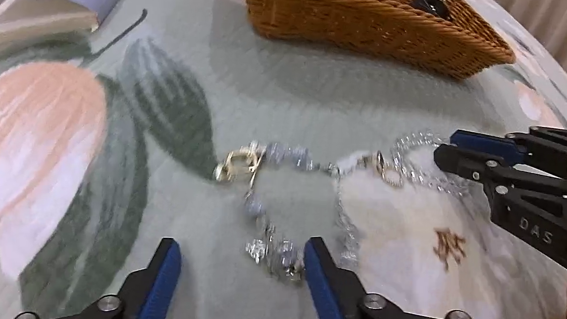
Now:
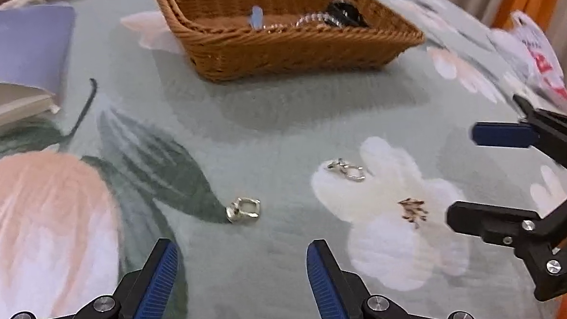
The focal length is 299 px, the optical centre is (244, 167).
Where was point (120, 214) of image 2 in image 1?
[104, 138]
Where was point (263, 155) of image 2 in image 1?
[289, 122]
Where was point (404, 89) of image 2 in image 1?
[480, 110]
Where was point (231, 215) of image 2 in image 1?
[219, 174]
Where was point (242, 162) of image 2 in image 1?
[260, 122]
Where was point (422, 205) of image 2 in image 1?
[461, 243]
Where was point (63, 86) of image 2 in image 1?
[113, 12]
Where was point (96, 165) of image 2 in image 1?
[105, 86]
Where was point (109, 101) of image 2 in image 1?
[150, 31]
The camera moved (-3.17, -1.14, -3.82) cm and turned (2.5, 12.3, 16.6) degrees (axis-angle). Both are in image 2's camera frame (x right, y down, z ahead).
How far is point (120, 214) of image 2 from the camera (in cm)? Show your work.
In image 1: (104, 138)
Lens distortion: too large to triangulate
Estimated depth ≈ 16.9 cm
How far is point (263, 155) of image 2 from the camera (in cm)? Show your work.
In image 1: (289, 122)
Lens distortion: small
Without the rotation = (289, 122) rotated by (-2.5, -12.3, -16.6) degrees = (213, 134)
Disparity in x = 213 − 263 = -50 px
Pixels from centre = 213 − 244 = -31 px
Depth = (focal length × move right − pixels from centre × move ahead) / disparity = (299 × (-3.17) − (-31) × (-3.82)) / (-50) = (-947.83 − 118.42) / (-50) = -1066.25 / (-50) = 21.3 cm
